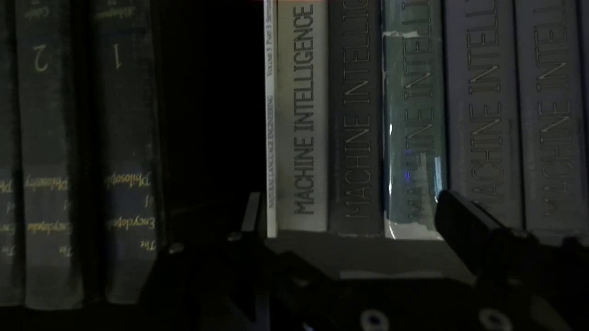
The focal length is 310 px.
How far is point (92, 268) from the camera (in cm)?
19.7
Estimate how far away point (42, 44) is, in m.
0.196
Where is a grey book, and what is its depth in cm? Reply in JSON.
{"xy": [483, 115], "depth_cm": 20.9}
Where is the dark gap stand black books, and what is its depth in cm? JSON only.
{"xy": [130, 115], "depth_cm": 19.8}
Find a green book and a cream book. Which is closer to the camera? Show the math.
Green book: pixel (413, 124), depth ≈ 21.9 cm
Cream book: pixel (301, 115), depth ≈ 24.2 cm
Depths: 21.9 < 24.2
Closer to the camera: green book
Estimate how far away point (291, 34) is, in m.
0.245
